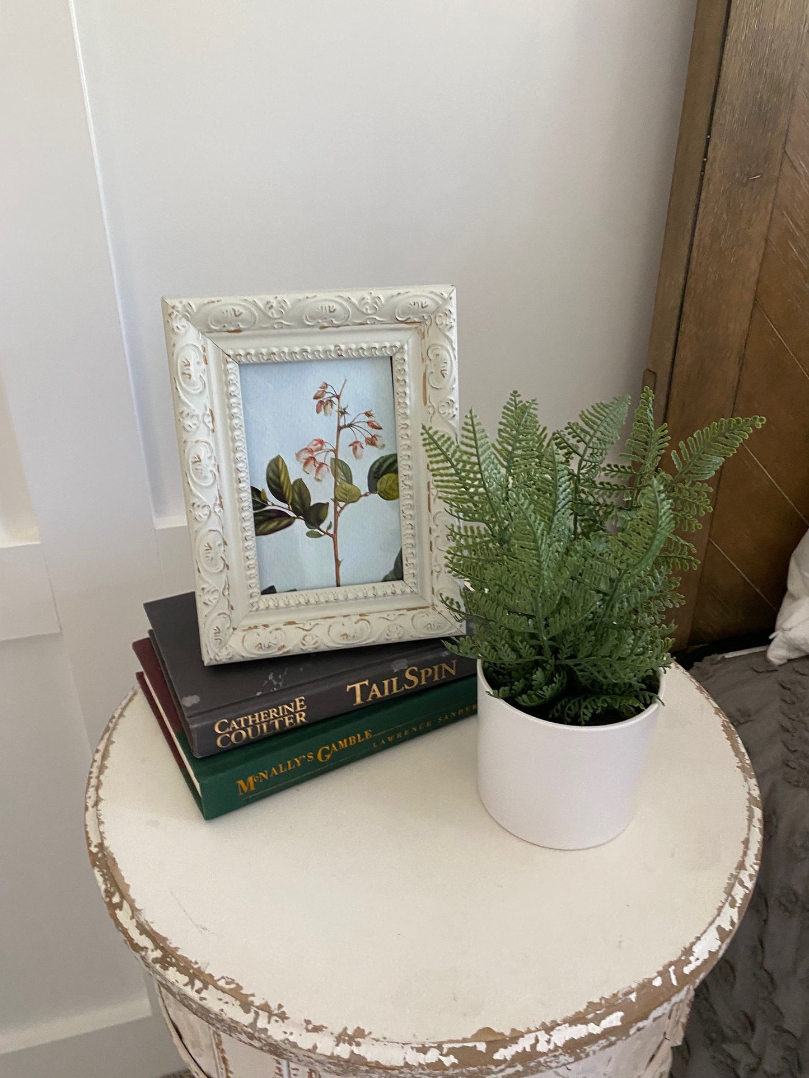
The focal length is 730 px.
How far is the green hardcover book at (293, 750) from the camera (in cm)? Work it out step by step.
Opposite edges: (159, 725), (475, 701)
Real size ≈ 27.5 cm
Apparent size = √((475 − 159)² + (725 − 701)²) = 317 px
Depth = focal length × real size / apparent size = 730 × 27.5 / 317 = 63.3 cm
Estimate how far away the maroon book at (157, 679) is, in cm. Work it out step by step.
Opposite edges: (140, 639), (177, 733)
Real size ≈ 9.4 cm
Apparent size = √((177 − 140)² + (733 − 639)²) = 101 px
Depth = focal length × real size / apparent size = 730 × 9.4 / 101 = 67.9 cm
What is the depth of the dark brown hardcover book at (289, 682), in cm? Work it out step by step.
Opposite edges: (190, 749), (474, 663)
Real size ≈ 25.4 cm
Apparent size = √((474 − 190)² + (749 − 663)²) = 297 px
Depth = focal length × real size / apparent size = 730 × 25.4 / 297 = 62.4 cm
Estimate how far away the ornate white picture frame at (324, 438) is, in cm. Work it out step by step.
Opposite edges: (310, 292), (310, 652)
Real size ≈ 30.6 cm
Apparent size = 652 − 292 = 360 px
Depth = focal length × real size / apparent size = 730 × 30.6 / 360 = 62.0 cm
